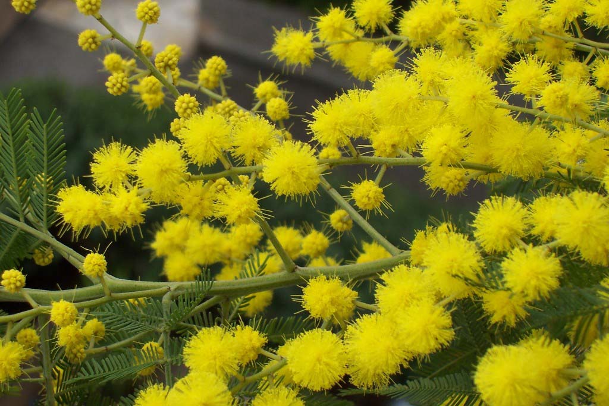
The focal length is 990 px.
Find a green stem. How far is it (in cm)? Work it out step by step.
Position in the image: (140, 56)
Edge pixels: (97, 15), (179, 95)
Apparent span = √((179 − 97)² + (95 − 15)²) = 115 px
Actual span ≈ 2.2 cm
Depth = focal length × actual span ÷ apparent span = 990 × 2.2 ÷ 115 = 18.9 cm
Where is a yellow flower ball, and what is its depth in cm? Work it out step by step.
Position in the image: (314, 359)
Edge pixels: (282, 345), (345, 372)
Apparent span = √((345 − 282)² + (372 − 345)²) = 69 px
Actual span ≈ 1.2 cm
Depth = focal length × actual span ÷ apparent span = 990 × 1.2 ÷ 69 = 17.2 cm
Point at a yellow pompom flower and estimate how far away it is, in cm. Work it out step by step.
Position in the image: (373, 351)
Edge pixels: (373, 314), (374, 387)
Apparent span = √((374 − 373)² + (387 − 314)²) = 73 px
Actual span ≈ 1.2 cm
Depth = focal length × actual span ÷ apparent span = 990 × 1.2 ÷ 73 = 16.3 cm
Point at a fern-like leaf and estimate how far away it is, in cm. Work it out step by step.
Position in the image: (45, 164)
Edge pixels: (44, 229), (53, 110)
Apparent span = √((53 − 44)² + (229 − 110)²) = 119 px
Actual span ≈ 2.3 cm
Depth = focal length × actual span ÷ apparent span = 990 × 2.3 ÷ 119 = 19.1 cm
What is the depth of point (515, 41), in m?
0.197
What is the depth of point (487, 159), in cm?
18.2
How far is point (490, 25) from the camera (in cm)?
19.9
